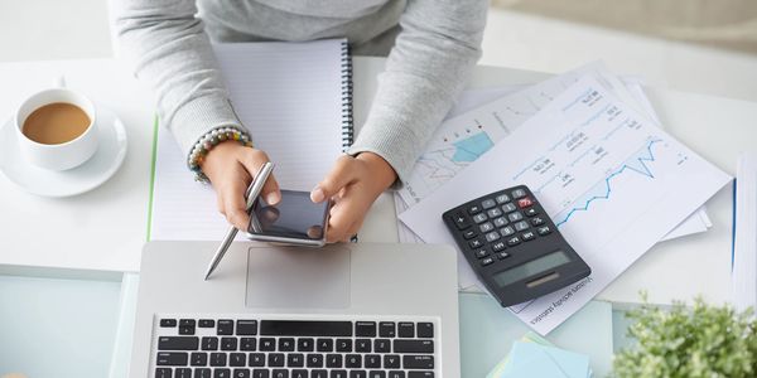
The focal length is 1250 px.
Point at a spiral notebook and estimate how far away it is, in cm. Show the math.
Pixel: (274, 120)
Endpoints: (148, 236), (347, 49)
Span in the image = √((347 - 148)² + (236 - 49)²) = 273 px
Physical span ≈ 30.0 cm
Distance = focal length · physical span / span in the image = 1250 · 30.0 / 273 = 137.4 cm
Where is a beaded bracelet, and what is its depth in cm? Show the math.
Pixel: (211, 144)
Endpoints: (188, 166), (239, 129)
Span in the image = √((239 - 188)² + (166 - 129)²) = 63 px
Physical span ≈ 6.6 cm
Distance = focal length · physical span / span in the image = 1250 · 6.6 / 63 = 131.0 cm
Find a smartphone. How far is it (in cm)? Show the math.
Pixel: (289, 221)
Endpoints: (250, 221), (327, 219)
Span in the image = √((327 - 250)² + (221 - 219)²) = 77 px
Physical span ≈ 7.7 cm
Distance = focal length · physical span / span in the image = 1250 · 7.7 / 77 = 125.0 cm
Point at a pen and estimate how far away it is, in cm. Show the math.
Pixel: (250, 202)
Endpoints: (206, 280), (269, 161)
Span in the image = √((269 - 206)² + (280 - 161)²) = 135 px
Physical span ≈ 13.1 cm
Distance = focal length · physical span / span in the image = 1250 · 13.1 / 135 = 121.3 cm
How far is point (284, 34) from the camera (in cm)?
148.9
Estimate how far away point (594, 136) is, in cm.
139.1
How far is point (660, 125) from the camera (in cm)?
140.0
